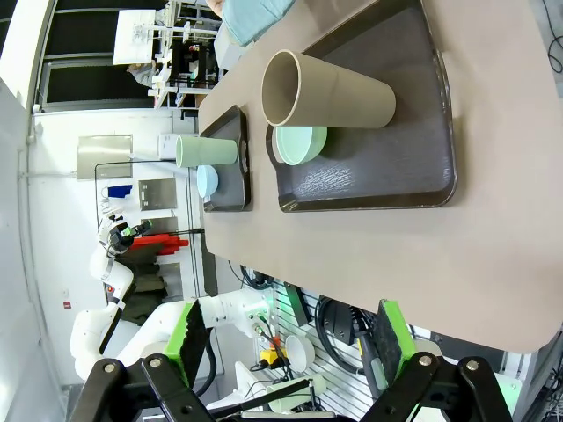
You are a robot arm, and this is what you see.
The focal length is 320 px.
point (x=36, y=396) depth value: 2.57 m.
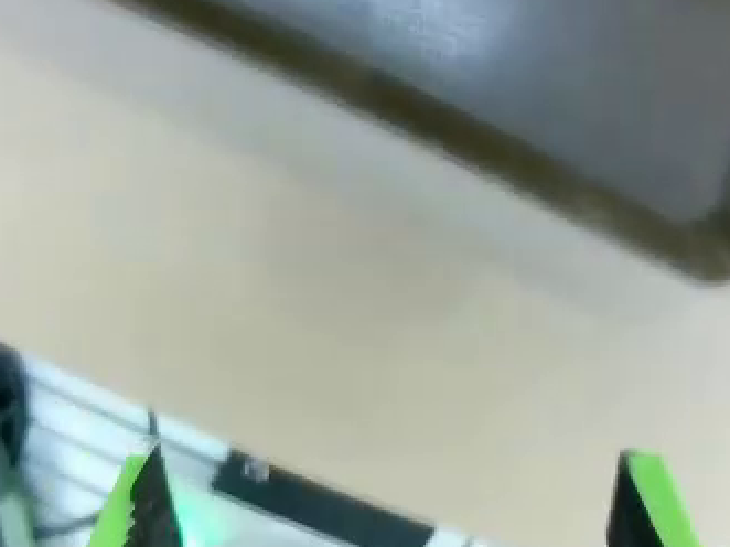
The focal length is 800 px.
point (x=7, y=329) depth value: 0.33 m.
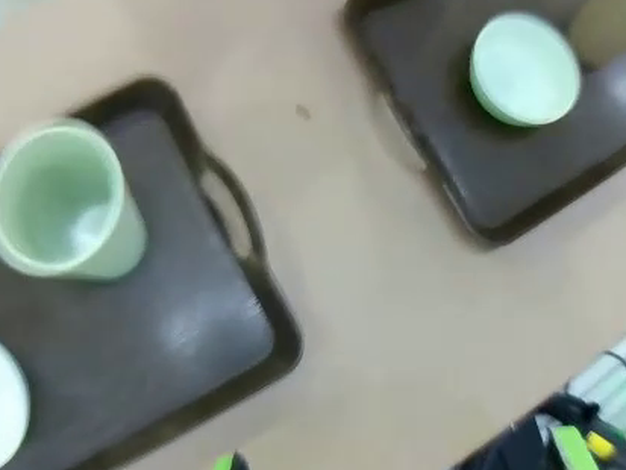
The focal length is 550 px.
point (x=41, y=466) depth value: 0.40 m.
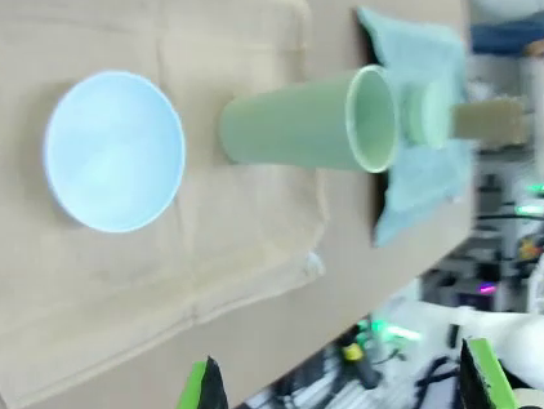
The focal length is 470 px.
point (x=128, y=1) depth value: 0.38 m.
